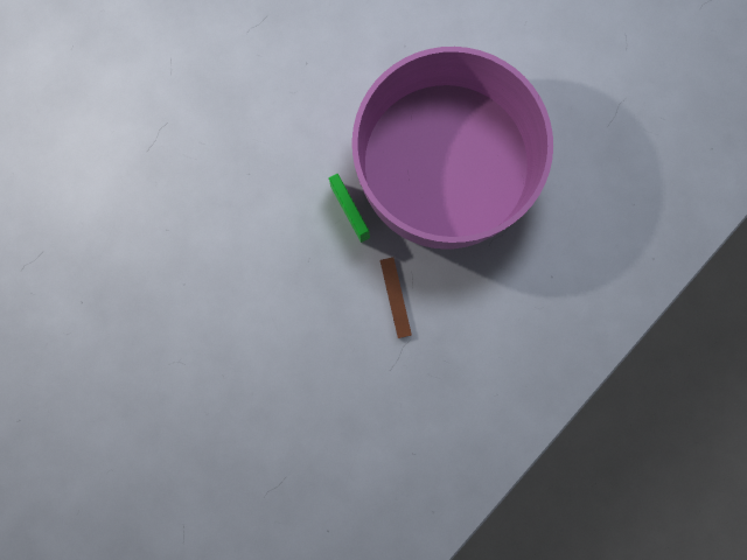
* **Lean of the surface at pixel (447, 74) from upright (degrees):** 5
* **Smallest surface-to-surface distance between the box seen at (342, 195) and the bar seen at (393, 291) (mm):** 22
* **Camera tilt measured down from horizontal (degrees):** 83
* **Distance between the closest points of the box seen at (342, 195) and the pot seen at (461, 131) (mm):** 12
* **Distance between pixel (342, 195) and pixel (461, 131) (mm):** 130
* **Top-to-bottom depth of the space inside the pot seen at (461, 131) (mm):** 67
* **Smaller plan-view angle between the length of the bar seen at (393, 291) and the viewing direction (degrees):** 10
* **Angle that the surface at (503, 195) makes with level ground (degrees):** 0
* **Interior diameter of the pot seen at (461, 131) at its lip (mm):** 156
